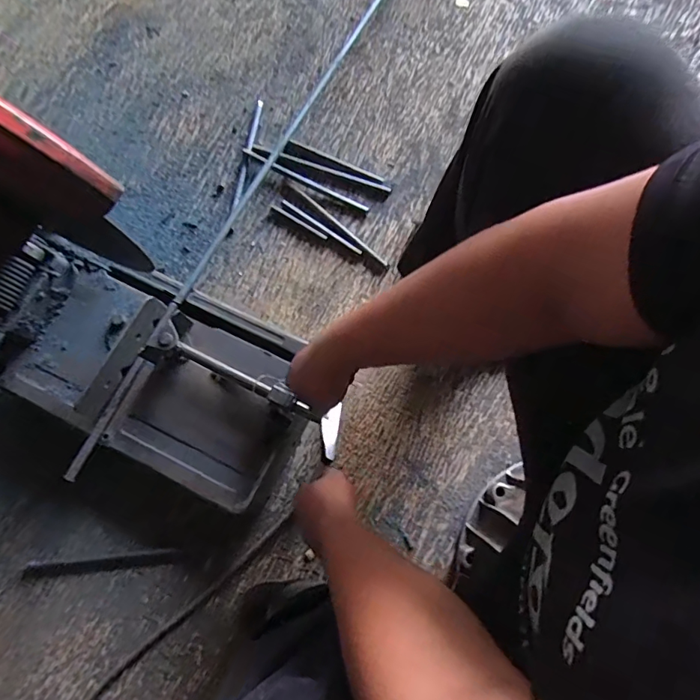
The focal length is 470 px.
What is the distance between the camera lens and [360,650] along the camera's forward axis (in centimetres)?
27.4

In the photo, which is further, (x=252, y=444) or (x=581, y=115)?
(x=252, y=444)

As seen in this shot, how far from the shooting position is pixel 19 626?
0.648 meters

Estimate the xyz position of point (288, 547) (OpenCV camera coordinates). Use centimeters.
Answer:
(-8.7, 27.9, 66.9)

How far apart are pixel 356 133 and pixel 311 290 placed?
12.05 inches

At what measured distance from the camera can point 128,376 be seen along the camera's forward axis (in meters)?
0.658

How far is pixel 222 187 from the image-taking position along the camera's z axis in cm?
81.6

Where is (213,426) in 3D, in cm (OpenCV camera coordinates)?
(-18.9, 10.6, 65.3)

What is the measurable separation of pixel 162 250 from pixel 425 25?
2.099ft

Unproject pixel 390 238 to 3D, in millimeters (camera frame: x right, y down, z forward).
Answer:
(68, -185, 786)

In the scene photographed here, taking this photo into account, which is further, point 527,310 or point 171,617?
point 171,617

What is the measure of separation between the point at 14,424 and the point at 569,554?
0.776m

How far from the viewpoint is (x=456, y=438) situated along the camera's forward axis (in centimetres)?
70.5

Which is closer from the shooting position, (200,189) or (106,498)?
(106,498)

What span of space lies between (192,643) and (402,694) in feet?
1.677

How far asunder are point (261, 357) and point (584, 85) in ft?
1.617

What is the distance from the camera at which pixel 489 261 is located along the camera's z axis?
28.8 centimetres

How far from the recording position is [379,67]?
87.8cm

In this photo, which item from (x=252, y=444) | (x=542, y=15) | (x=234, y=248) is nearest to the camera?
(x=252, y=444)

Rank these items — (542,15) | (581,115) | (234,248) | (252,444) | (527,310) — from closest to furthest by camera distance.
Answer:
(527,310) → (581,115) → (252,444) → (234,248) → (542,15)

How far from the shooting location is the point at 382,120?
845mm

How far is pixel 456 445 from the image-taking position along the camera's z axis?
0.702 meters

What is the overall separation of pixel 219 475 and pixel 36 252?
15.37 inches
